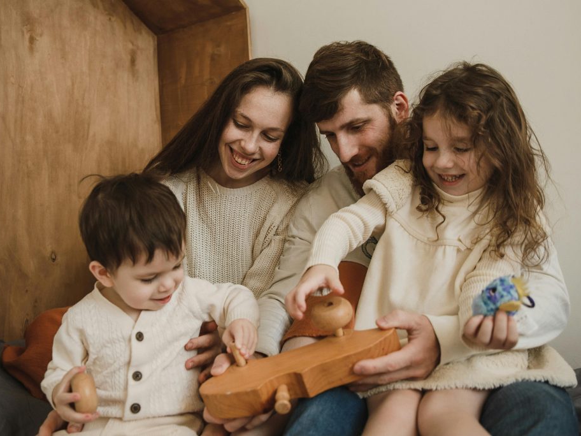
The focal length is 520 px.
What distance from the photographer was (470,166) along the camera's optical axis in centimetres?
102

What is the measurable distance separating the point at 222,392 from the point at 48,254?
37.4 inches

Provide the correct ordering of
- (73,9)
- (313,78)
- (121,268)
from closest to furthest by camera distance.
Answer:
(121,268) < (313,78) < (73,9)

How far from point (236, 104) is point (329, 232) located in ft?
1.56

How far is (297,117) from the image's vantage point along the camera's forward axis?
4.58 ft

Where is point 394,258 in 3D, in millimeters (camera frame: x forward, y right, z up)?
(1095, 221, -86)

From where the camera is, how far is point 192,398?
100 cm

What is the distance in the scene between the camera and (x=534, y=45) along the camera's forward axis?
1381 mm

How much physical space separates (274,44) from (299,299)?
1.11m

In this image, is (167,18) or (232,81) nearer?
(232,81)

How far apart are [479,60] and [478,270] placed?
0.74 m

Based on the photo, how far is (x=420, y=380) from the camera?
95cm

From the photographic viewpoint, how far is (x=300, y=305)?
0.89 m

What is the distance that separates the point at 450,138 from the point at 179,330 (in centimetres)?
65

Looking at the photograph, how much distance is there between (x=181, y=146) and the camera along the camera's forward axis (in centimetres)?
145

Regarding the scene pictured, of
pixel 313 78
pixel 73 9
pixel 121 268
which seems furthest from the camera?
pixel 73 9

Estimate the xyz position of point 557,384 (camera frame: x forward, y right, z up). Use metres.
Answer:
(0.90, 0.47, -0.29)

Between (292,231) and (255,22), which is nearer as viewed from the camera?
(292,231)

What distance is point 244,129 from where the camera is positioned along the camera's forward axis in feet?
4.34

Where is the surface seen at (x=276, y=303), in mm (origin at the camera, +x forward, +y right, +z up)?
(1187, -31, -196)

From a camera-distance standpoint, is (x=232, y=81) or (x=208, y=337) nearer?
(x=208, y=337)

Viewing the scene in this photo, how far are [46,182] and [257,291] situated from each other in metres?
0.71

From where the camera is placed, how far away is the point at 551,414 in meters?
0.78
